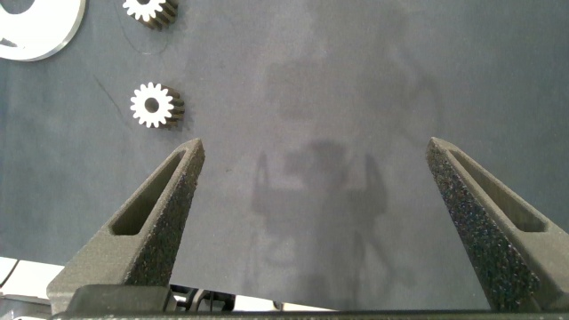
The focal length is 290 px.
Tell me the distance from the viewpoint to the spot at pixel <398, 78>. Reply in plain English.
=> Relative to the camera, the spot at pixel <398, 78> sits at a depth of 0.271 metres.
the depth at the spot at pixel <520, 59>? Reply in plain English.
=> Relative to the camera, the spot at pixel <520, 59> sits at a depth of 0.262 metres.
So how far is the spot at pixel <408, 141> from the spot at pixel <178, 135>? Reply in plain English.
=> In the real scene, the spot at pixel <408, 141> and the spot at pixel <178, 135> are separated by 0.226 metres, point to point.
Let me know the depth of the spot at pixel <408, 141>. Reply in plain English.
=> The estimated depth of the spot at pixel <408, 141> from the camera is 0.274 metres.
Depth of the spot at pixel <347, 100> from the viewer? Reply in plain English.
=> From the lens, the spot at pixel <347, 100> is about 0.276 metres away.
What is the depth value of the spot at pixel <116, 80>? Reply in plain English.
=> The spot at pixel <116, 80> appears at a camera distance of 0.293 metres.
how far away is the spot at pixel <398, 78> from the spot at pixel <116, 80>
Reply in plain English.
=> The real-world distance between the spot at pixel <116, 80> and the spot at pixel <398, 78> is approximately 0.281 metres.
